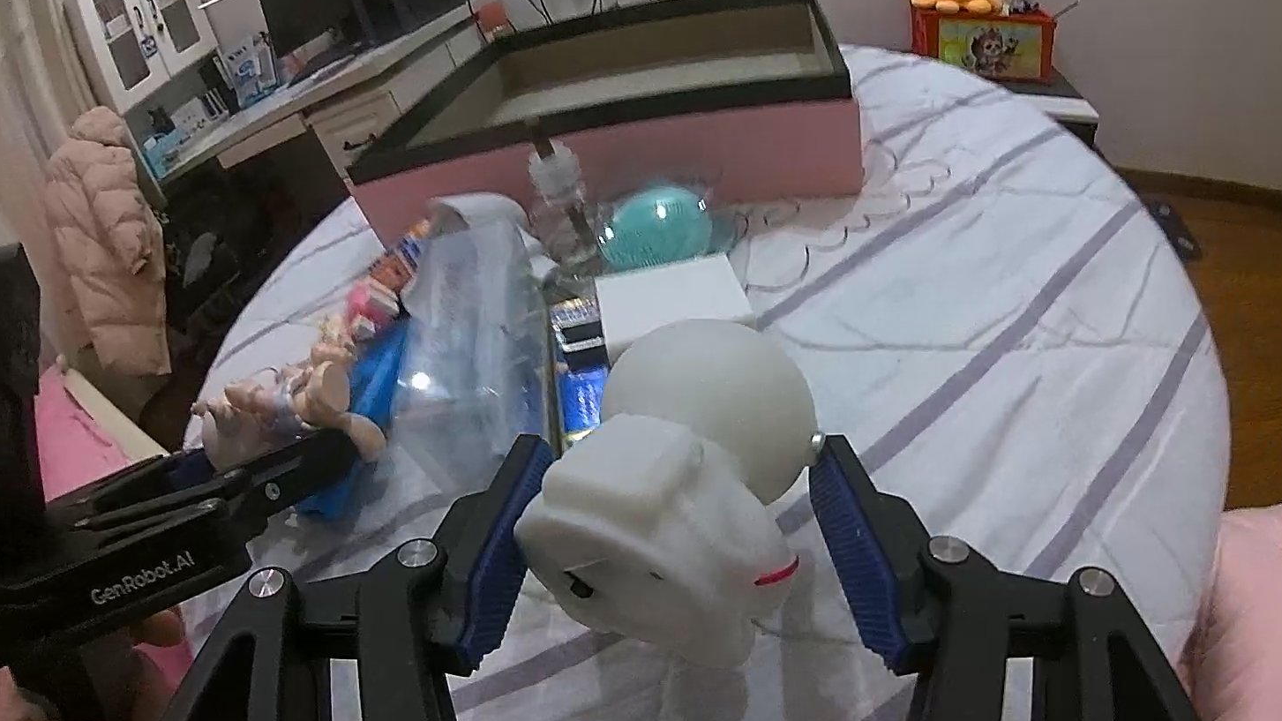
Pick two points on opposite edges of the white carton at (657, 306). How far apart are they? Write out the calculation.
Actual size ≈ 4.8 cm
Opposite edges: (601, 322), (740, 284)
Size in the image = √((740 - 601)² + (322 - 284)²) = 144 px
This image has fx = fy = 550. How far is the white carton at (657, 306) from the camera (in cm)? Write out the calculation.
Depth = focal length · actual size / size in the image = 550 · 4.8 / 144 = 18.3 cm
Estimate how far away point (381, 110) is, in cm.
101.0
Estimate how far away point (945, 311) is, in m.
0.176
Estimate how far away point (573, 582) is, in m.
0.087
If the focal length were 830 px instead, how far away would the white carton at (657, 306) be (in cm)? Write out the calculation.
Depth = focal length · actual size / size in the image = 830 · 4.8 / 144 = 27.7 cm
